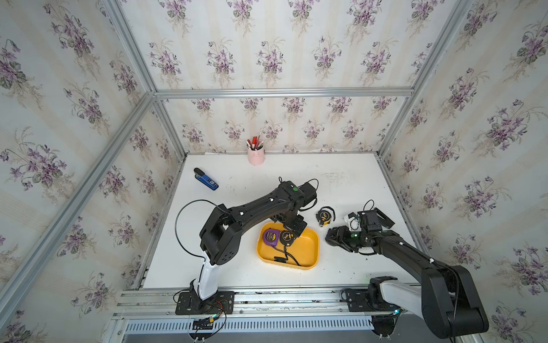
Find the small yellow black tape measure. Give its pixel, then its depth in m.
(323, 216), 0.938 m
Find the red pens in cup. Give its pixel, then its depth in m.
(254, 144), 1.134 m
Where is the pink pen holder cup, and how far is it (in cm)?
(255, 157), 112.1 cm
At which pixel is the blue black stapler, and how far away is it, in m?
(200, 175), 1.070 m
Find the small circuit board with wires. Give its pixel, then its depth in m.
(206, 323), 0.727 m
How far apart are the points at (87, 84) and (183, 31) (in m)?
0.380
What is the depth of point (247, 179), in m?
1.119
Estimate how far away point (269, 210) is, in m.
0.555
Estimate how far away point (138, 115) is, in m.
0.821
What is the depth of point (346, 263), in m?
0.843
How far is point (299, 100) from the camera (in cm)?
103.5
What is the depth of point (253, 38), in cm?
82.2
